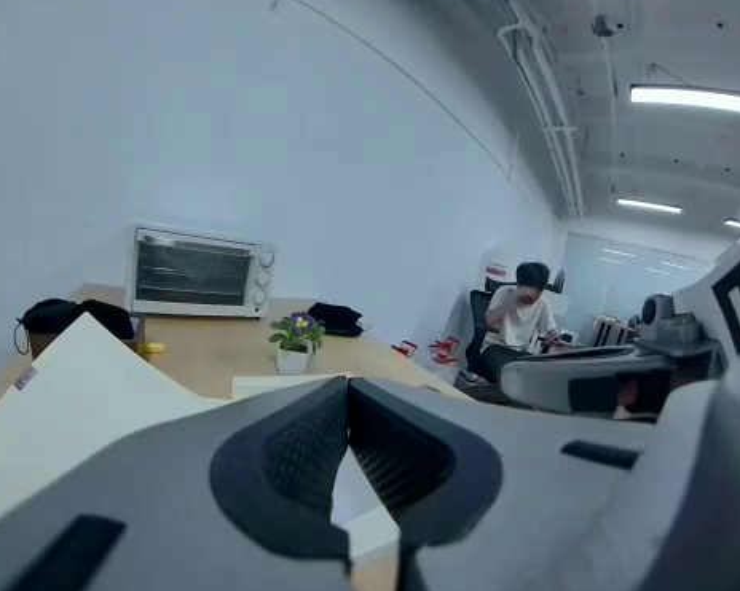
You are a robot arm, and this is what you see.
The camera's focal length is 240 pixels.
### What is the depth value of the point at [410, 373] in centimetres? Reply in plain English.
The point at [410, 373] is at a depth of 69.1 centimeters.

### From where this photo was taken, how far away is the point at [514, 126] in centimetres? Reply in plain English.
The image puts the point at [514, 126] at a depth of 211.4 centimeters.

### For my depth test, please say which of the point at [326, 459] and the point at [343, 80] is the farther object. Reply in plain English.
Between the point at [326, 459] and the point at [343, 80], the more distant from the lens is the point at [343, 80].

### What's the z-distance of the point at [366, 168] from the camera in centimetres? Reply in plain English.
From the lens, the point at [366, 168] is about 111.0 centimeters away.

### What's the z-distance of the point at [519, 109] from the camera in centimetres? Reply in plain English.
The point at [519, 109] has a depth from the camera of 209.6 centimeters.

